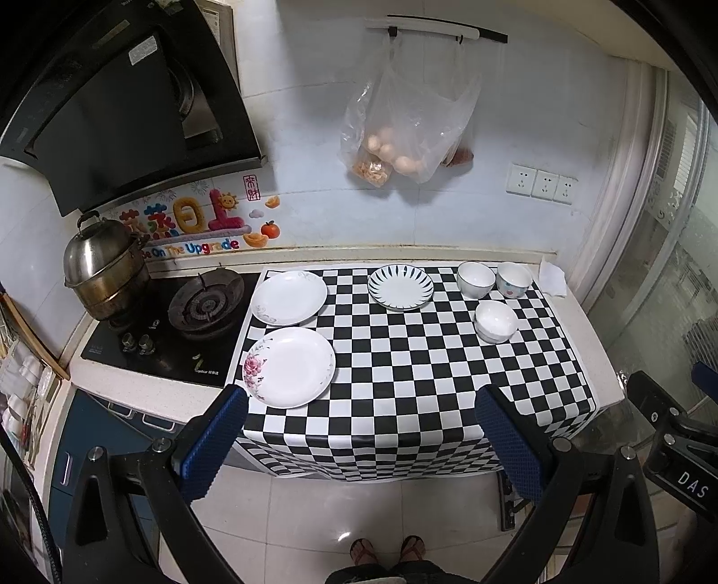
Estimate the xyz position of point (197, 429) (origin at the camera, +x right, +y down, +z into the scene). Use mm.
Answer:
(-56, 43, 76)

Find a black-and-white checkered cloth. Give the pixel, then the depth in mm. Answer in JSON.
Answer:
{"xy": [404, 382], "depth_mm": 559}

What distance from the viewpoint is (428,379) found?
562 mm

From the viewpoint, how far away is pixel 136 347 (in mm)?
610

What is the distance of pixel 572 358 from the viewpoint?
1.835ft

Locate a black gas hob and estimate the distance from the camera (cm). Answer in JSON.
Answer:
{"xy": [180, 328], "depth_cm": 61.5}

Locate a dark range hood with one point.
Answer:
(117, 117)

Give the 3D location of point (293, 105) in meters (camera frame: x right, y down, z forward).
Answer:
(-0.163, -0.484, 0.535)

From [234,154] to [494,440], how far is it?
715mm

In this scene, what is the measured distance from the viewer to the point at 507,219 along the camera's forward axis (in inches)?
29.44

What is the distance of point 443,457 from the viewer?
53.7cm

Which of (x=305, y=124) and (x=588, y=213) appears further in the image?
(x=588, y=213)

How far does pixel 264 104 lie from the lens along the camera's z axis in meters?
0.525

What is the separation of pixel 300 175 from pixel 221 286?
15.61 inches

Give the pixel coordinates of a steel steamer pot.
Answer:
[106, 270]

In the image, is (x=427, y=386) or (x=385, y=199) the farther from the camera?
(x=385, y=199)

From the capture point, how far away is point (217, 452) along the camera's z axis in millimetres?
79

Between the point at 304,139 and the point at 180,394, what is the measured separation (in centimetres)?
70.1

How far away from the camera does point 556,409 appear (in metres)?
0.469

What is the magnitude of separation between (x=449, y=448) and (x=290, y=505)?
0.902 m

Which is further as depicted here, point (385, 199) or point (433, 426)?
point (385, 199)
